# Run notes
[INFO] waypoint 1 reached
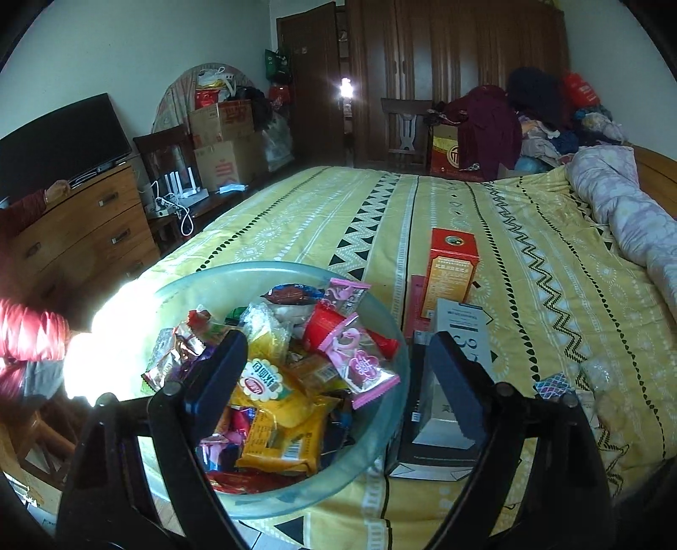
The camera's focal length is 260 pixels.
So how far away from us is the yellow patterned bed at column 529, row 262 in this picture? Roughly 57.4 cm from the viewpoint.
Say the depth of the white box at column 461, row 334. About 24.2 cm.
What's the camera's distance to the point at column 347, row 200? The camera is 91.5 cm from the point at column 347, row 200.
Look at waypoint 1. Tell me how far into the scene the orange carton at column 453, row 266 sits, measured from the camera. 35.1 cm or so.
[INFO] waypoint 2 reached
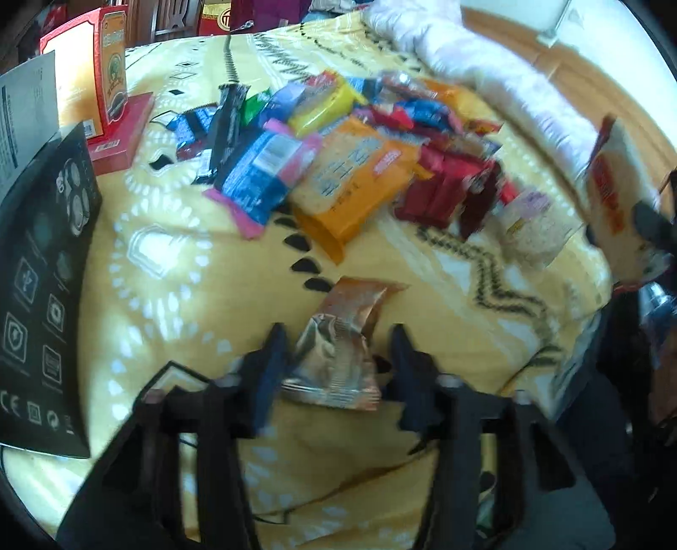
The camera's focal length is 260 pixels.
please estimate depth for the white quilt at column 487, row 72 Somewhere near 44.0 cm.
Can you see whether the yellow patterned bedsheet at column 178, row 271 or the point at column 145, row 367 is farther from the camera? The yellow patterned bedsheet at column 178, row 271, by depth.
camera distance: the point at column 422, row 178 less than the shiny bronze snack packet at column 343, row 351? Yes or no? No
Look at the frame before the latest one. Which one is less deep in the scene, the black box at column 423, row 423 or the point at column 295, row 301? The black box at column 423, row 423, I think.
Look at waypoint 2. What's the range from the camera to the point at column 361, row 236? About 17.7 cm from the camera.
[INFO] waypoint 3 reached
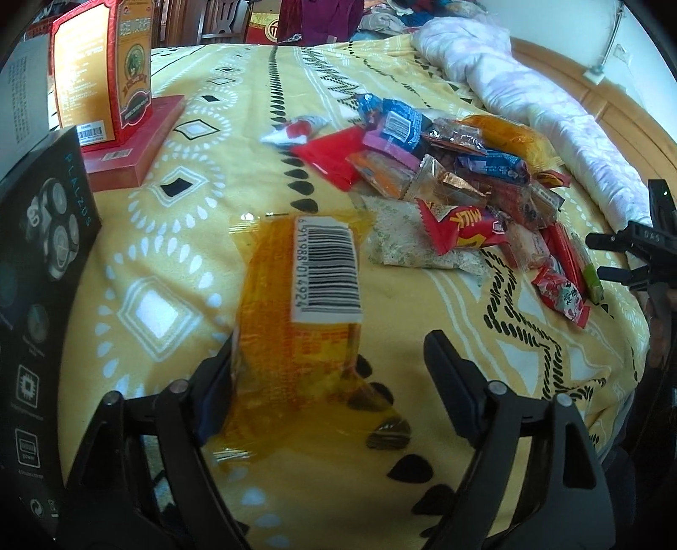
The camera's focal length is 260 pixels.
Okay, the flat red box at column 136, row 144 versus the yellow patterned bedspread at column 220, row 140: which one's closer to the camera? Pretty sure it's the flat red box.
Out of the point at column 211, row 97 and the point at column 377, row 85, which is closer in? The point at column 211, row 97 is nearer.
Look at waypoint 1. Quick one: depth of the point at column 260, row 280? Roughly 38.8 cm from the viewpoint.
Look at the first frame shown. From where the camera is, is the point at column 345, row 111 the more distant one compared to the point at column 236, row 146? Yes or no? Yes
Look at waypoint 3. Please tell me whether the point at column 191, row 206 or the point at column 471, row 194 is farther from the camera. The point at column 471, row 194, by depth.
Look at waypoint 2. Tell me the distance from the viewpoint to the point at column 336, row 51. Roughly 61.3 cm from the viewpoint.
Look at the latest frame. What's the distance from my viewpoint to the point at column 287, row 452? That's 7.5 cm.
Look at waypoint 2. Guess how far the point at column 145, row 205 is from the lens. Looks like 14.4 cm.
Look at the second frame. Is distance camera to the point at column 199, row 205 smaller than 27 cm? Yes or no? Yes
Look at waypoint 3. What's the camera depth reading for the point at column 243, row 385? It's about 7.9 cm away.
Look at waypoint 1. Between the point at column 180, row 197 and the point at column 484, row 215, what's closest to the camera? Looks like the point at column 484, row 215.
